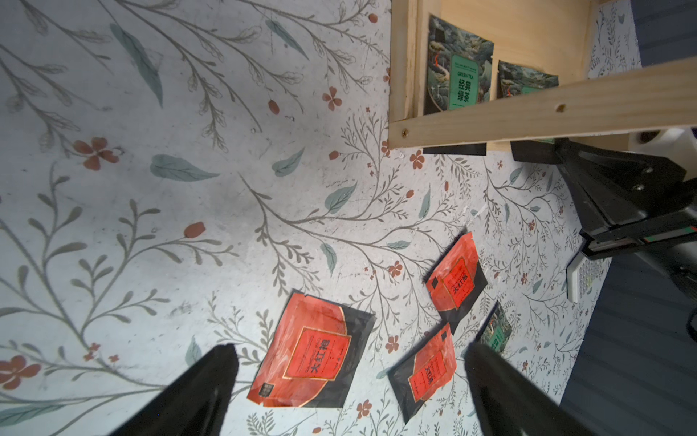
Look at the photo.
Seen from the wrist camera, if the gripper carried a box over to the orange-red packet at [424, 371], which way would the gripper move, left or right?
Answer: Right
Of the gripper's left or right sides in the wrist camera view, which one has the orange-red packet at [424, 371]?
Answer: Right
